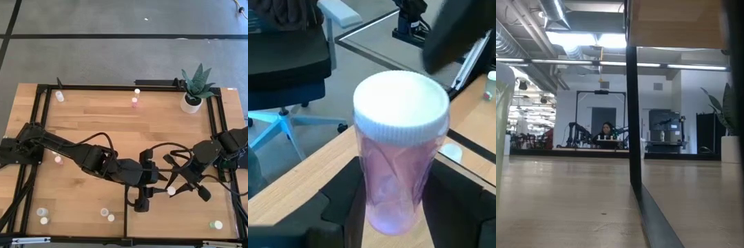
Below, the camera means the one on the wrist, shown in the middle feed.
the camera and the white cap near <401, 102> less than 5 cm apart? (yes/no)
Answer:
No.
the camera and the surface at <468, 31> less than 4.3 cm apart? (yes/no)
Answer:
No.
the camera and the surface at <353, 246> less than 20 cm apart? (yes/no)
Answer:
Yes.
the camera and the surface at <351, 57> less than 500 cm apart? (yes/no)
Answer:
Yes.
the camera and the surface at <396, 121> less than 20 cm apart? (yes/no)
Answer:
Yes.
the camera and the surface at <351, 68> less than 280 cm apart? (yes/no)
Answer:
Yes.
